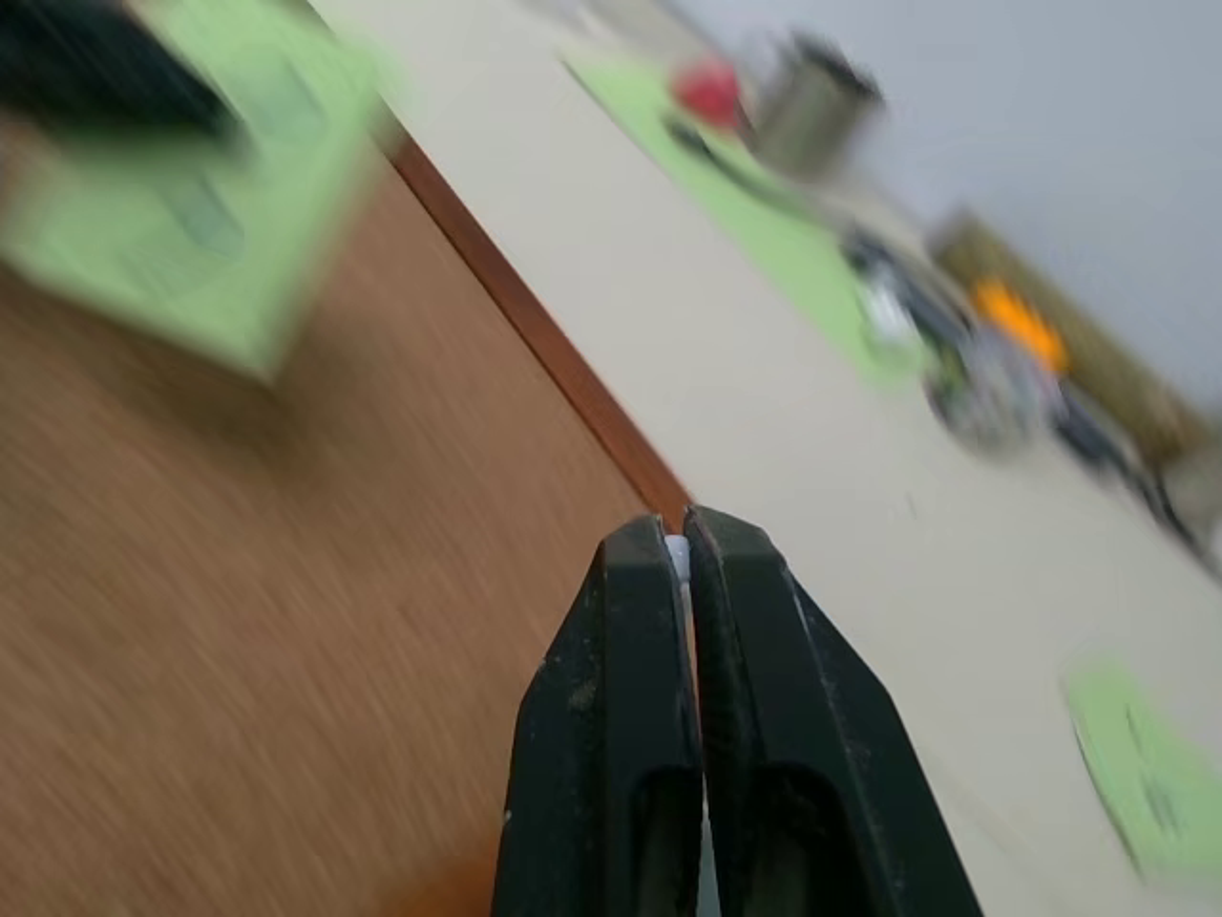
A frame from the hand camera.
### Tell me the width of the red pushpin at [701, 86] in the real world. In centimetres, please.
Probably around 5 cm.

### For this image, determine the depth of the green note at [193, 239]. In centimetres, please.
Depth: 16 cm.

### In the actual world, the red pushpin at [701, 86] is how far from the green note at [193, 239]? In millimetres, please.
roughly 447 mm

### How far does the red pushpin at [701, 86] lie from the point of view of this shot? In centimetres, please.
Its depth is about 52 cm.

